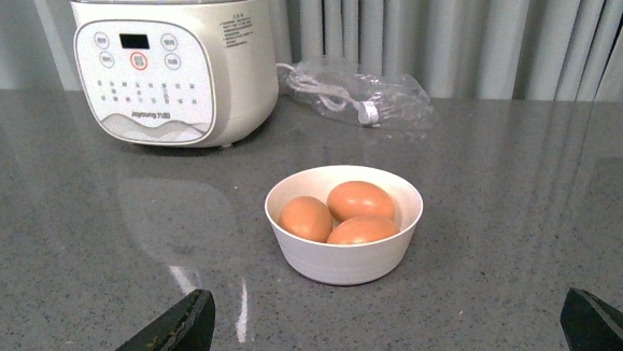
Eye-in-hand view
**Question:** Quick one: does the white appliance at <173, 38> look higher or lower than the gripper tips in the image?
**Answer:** The white appliance at <173, 38> is higher in the image.

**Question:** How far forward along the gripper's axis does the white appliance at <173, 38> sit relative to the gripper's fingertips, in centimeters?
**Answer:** Looking down the gripper's axis, the fingertips are behind the white appliance at <173, 38> by 37.3 centimeters.

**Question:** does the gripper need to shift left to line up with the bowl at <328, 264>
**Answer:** Yes.

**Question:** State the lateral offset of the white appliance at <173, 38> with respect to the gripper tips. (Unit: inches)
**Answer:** The TCP must translate sideways to align with the white appliance at <173, 38>, by 7.1 inches to the left.

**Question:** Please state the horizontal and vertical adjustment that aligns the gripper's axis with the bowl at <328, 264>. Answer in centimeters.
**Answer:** The sideways and vertical offset from the gripper's axis to the bowl at <328, 264> is 2.0 centimeters to the left and 11.1 centimeters down.

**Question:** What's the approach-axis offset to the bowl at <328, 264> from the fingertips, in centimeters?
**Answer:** Along where the gripper points, the separation between its tips and the bowl at <328, 264> is 15.7 centimeters.

